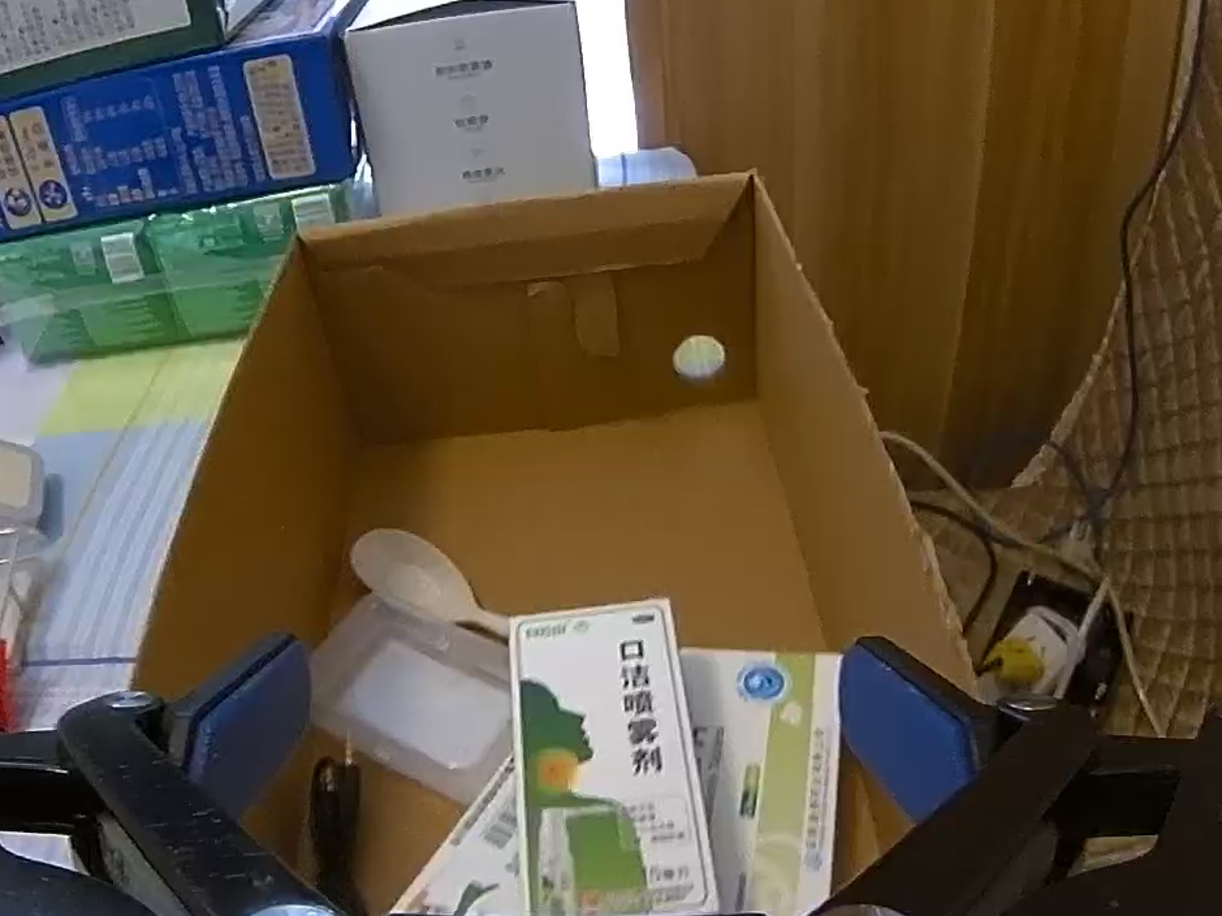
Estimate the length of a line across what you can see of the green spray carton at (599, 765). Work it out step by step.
Real size ~ 5.3 cm
Edges: (518, 775), (693, 754)
Size in the image = sqrt((693 - 518)**2 + (775 - 754)**2) = 176 px
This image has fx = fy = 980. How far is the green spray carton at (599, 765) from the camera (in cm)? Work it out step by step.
Distance = focal length * real size / size in the image = 980 * 5.3 / 176 = 29.5 cm
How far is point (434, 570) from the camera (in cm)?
40.8
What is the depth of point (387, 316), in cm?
44.5
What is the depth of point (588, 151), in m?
0.547
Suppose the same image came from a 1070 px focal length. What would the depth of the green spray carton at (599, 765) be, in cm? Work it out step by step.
Distance = focal length * real size / size in the image = 1070 * 5.3 / 176 = 32.2 cm
